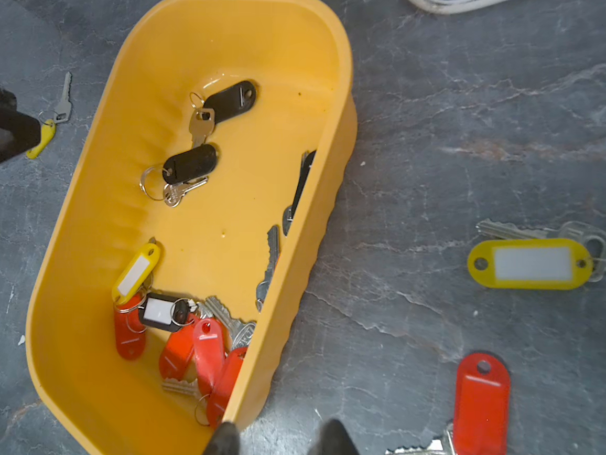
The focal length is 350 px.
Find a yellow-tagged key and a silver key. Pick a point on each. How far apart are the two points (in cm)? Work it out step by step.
Yellow-tagged key: at (507, 264), depth ≈ 17.1 cm
Silver key: at (64, 108), depth ≈ 35.9 cm
Gap across the image ≈ 35.5 cm
Depth gap = 35.9 - 17.1 = 18.8 cm
Straight-line distance = sqrt(gap across the image^2 + depth gap^2) = sqrt(35.5^2 + 18.8^2) = 40.2 cm
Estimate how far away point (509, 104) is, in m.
0.184
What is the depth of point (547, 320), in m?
0.163
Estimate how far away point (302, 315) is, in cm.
21.4
